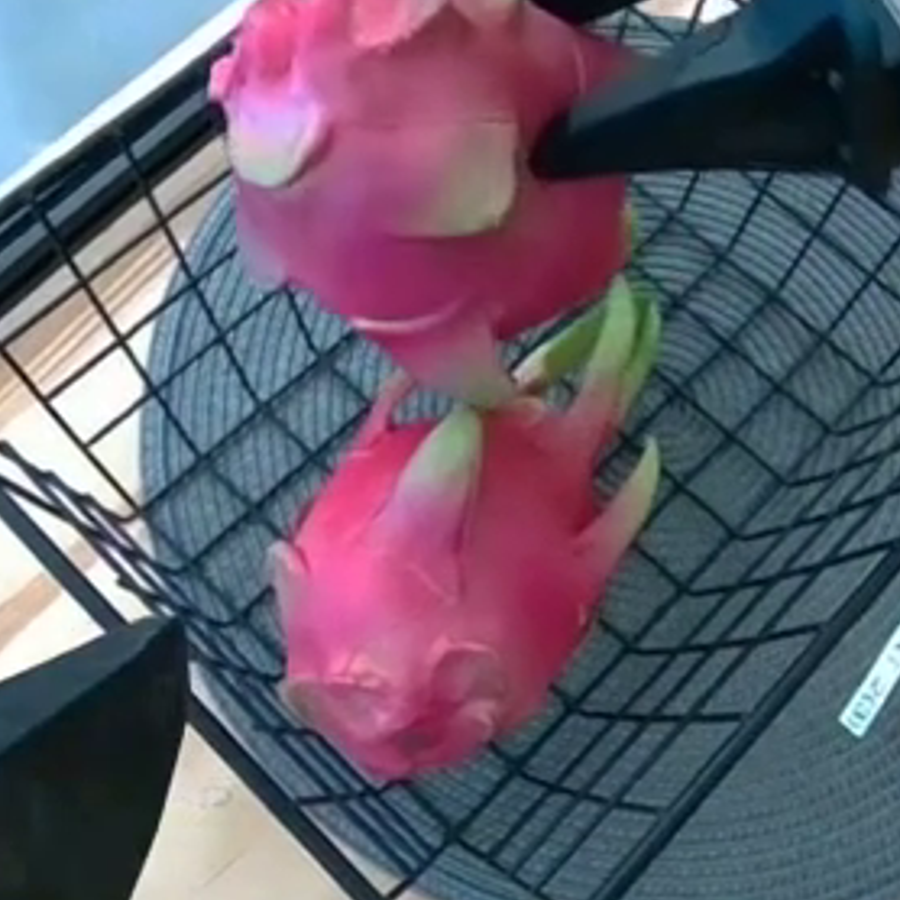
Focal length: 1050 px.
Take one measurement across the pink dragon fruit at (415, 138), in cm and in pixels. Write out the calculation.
Real span ≈ 10.3 cm
Endpoints: (243, 17), (611, 276)
Apparent span = sqrt((611 - 243)^2 + (276 - 17)^2) = 450 px
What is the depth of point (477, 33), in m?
0.217
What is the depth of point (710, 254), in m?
0.418
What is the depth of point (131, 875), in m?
0.093
